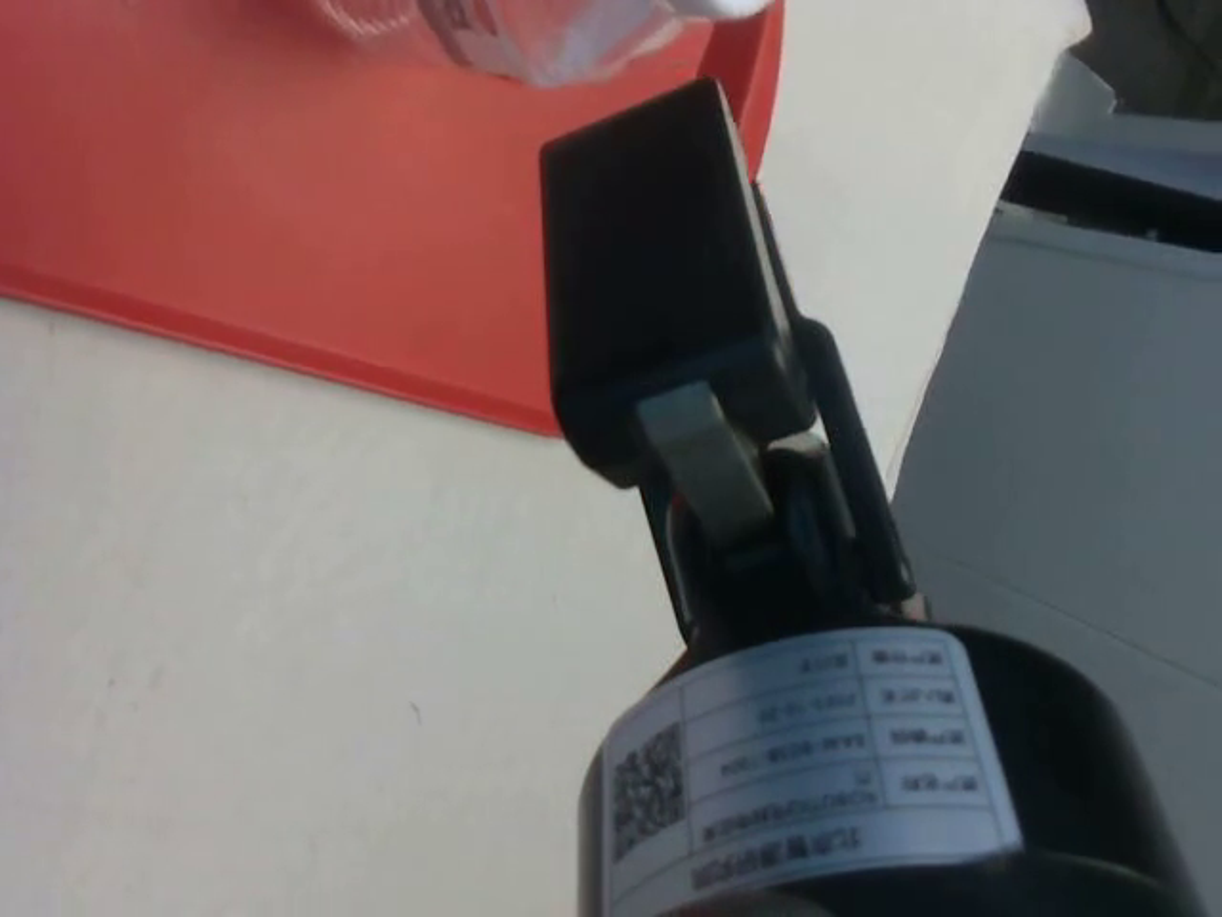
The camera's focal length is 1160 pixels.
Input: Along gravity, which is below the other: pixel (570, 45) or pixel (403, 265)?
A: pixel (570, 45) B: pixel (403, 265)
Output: B
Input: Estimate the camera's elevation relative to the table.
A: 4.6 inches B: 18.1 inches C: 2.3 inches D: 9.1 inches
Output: B
